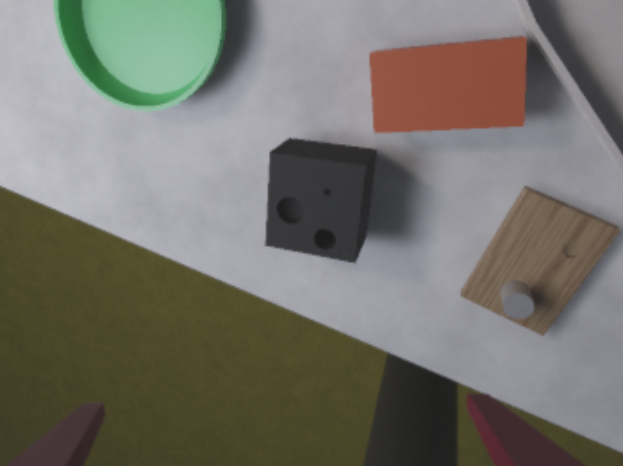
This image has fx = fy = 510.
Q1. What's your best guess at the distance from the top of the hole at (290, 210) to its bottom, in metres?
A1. 0.009

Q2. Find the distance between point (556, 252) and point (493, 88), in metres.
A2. 0.113

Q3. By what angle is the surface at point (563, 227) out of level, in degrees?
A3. 0

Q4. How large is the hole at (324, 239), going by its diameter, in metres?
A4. 0.014

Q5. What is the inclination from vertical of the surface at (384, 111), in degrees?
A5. 90

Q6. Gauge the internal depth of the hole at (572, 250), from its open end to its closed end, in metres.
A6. 0.003

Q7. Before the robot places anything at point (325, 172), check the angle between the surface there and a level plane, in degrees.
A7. 0

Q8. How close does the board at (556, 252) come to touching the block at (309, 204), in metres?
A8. 0.073

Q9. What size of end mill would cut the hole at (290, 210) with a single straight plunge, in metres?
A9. 0.018

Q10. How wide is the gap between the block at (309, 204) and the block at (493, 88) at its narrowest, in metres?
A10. 0.016

